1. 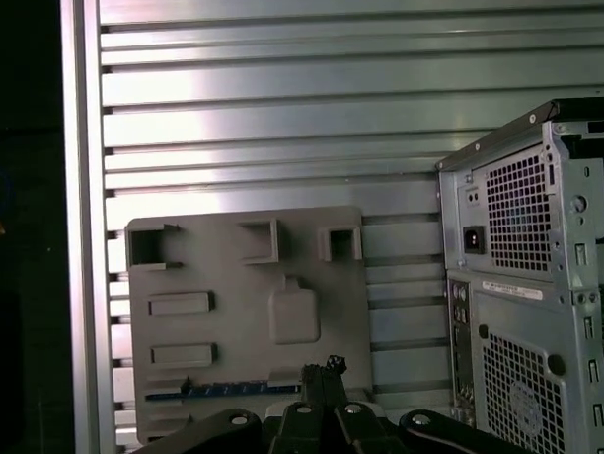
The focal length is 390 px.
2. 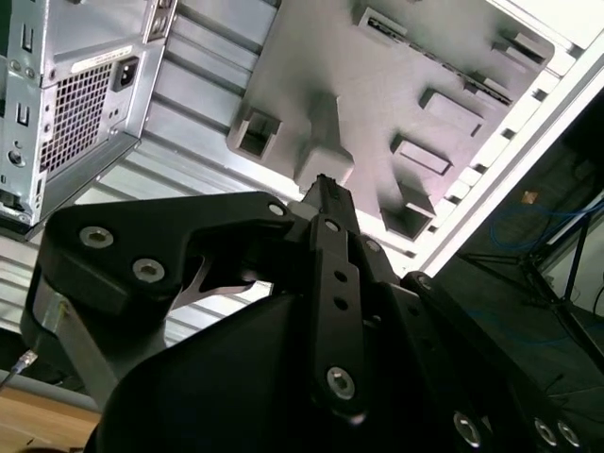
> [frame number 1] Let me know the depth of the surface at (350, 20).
38.1 cm
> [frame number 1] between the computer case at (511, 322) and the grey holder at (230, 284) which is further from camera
the grey holder
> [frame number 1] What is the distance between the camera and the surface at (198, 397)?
35.2 cm
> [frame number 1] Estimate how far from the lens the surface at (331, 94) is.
37.7 cm
